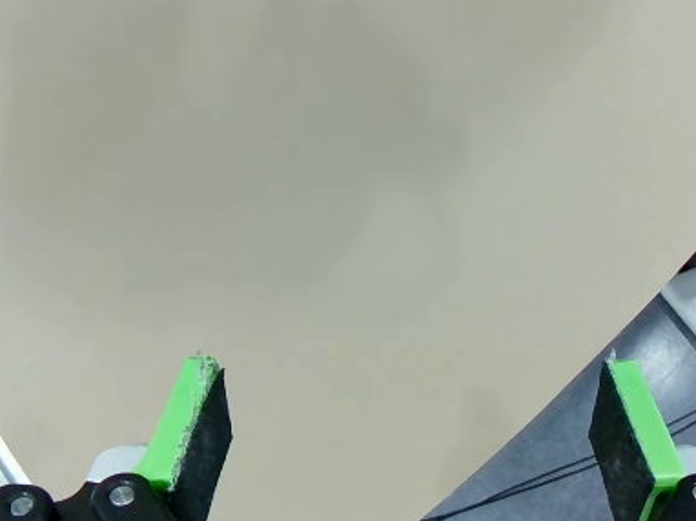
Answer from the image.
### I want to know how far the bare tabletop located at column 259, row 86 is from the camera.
Roughly 0.376 m.

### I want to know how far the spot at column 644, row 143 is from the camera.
Roughly 0.382 m.

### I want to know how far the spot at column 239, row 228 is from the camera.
Roughly 0.358 m.

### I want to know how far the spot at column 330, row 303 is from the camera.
Roughly 0.352 m.

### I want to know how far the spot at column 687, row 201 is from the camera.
Roughly 0.376 m.

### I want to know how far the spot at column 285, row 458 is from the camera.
Roughly 0.333 m.

